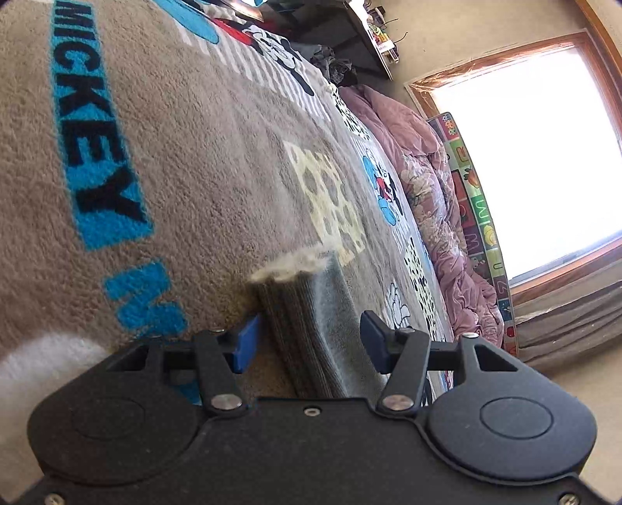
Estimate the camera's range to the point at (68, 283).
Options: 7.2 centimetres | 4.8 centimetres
7.2 centimetres
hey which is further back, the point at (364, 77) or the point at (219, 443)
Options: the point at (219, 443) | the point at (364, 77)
the point at (364, 77)
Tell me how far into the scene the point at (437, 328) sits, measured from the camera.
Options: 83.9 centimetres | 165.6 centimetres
83.9 centimetres
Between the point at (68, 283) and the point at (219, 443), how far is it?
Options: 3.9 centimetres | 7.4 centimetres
7.4 centimetres
